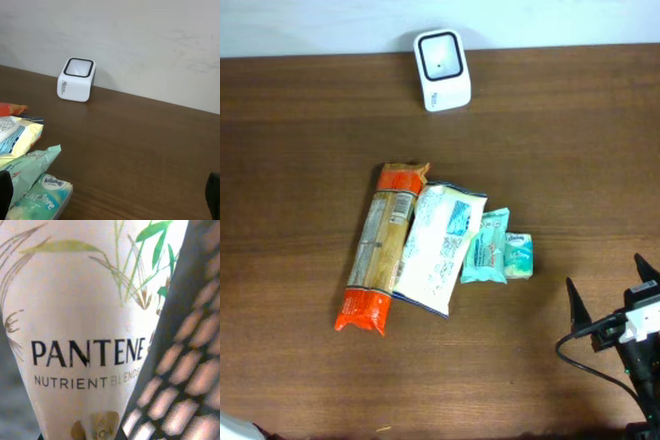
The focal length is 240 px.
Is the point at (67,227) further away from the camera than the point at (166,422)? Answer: no
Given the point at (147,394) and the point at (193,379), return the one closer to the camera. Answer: the point at (193,379)
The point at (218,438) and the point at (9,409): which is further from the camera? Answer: the point at (9,409)
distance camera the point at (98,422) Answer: about 6.4 centimeters
